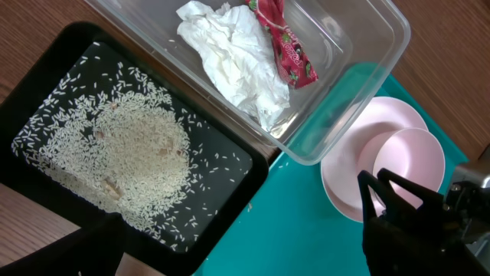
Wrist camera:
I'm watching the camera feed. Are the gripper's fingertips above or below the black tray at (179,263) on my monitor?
above

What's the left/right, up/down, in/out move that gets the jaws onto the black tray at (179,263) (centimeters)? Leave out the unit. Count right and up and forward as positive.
[-8.9, -22.3, 15.3]

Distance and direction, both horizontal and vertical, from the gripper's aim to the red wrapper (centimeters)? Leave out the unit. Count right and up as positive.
[6.1, 1.1]

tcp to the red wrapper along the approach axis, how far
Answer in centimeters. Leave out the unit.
22.0

